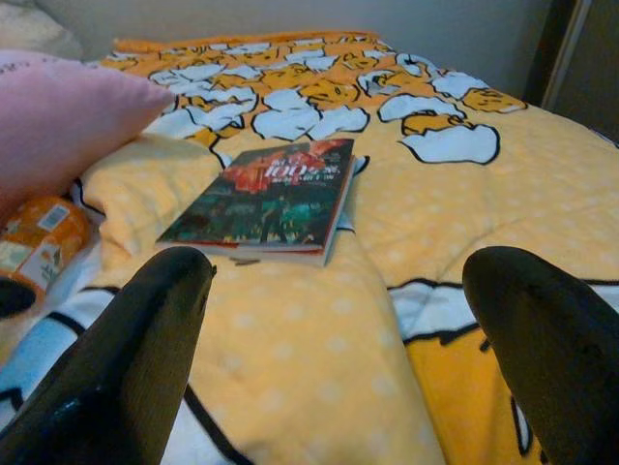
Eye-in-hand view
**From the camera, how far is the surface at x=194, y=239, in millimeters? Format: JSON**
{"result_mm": 315}

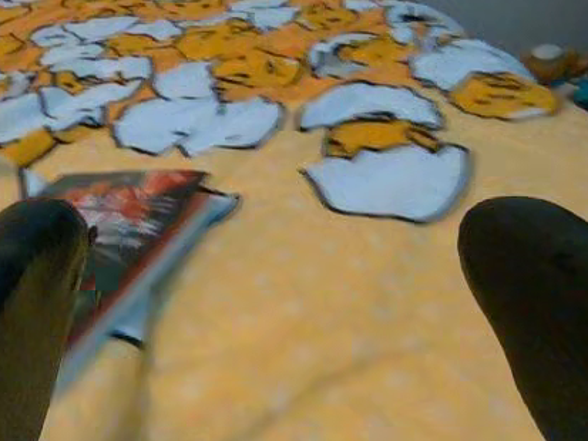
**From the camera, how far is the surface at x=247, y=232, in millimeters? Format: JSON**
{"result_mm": 405}

